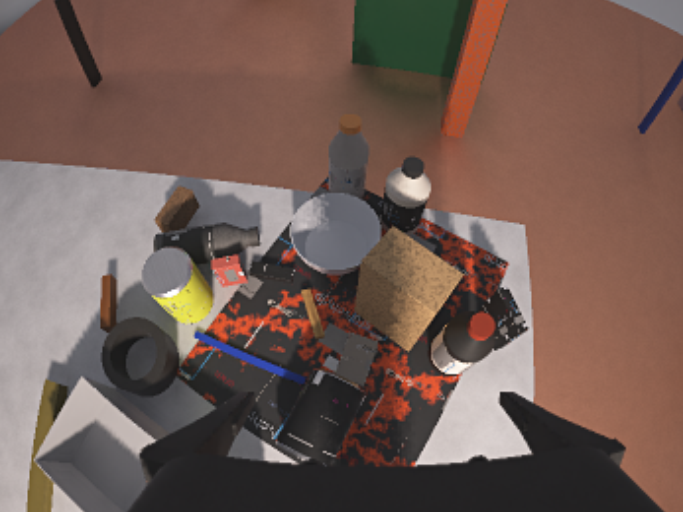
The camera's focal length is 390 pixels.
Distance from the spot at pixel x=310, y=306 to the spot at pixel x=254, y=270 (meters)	0.102
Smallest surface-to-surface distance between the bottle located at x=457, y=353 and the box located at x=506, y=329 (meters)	0.035
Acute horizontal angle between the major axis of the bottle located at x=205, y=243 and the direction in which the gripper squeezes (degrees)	13
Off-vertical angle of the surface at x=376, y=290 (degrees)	0
